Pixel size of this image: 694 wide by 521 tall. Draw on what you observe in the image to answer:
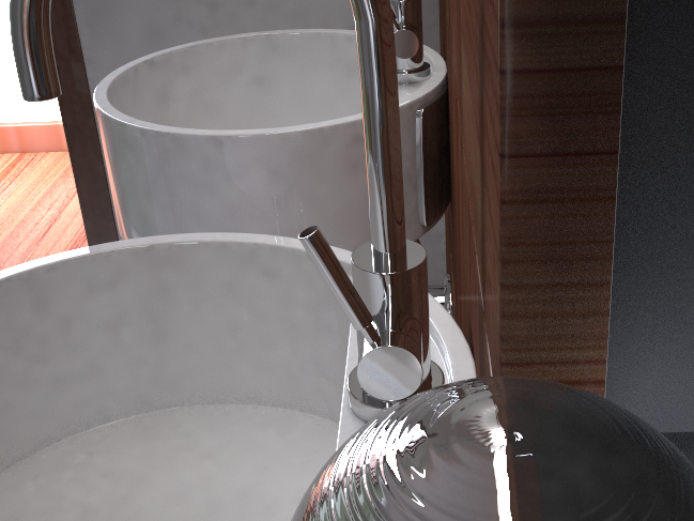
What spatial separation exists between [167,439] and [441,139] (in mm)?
473

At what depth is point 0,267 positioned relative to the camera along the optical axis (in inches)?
104

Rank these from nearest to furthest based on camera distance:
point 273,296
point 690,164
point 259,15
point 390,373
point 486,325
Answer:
point 690,164
point 486,325
point 390,373
point 273,296
point 259,15

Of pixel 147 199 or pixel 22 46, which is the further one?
pixel 147 199

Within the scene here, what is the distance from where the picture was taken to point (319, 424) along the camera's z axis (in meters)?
0.78

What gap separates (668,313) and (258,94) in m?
1.05

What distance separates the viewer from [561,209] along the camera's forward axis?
0.32 m

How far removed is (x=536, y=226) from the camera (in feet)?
1.07

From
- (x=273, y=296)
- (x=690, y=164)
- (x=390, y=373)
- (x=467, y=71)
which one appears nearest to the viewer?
(x=690, y=164)

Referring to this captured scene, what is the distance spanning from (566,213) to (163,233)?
30.2 inches

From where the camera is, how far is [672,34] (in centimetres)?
30

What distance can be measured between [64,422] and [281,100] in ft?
2.22

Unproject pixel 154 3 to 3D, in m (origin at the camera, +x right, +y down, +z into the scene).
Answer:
(-0.32, -0.42, 1.57)

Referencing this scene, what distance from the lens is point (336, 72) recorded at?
1.31 metres

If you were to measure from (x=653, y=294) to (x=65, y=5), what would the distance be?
1.43 meters

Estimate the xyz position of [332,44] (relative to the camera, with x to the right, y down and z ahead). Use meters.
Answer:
(-0.02, -0.30, 1.29)

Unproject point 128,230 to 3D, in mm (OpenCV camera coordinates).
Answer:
(-247, -35, 1092)

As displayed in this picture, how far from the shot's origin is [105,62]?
1.62 metres

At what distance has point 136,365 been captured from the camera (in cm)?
79

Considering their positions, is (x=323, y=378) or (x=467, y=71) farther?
(x=323, y=378)

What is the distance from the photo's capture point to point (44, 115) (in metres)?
3.38

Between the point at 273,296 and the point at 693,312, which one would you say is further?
the point at 273,296

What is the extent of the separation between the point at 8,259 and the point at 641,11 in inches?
103
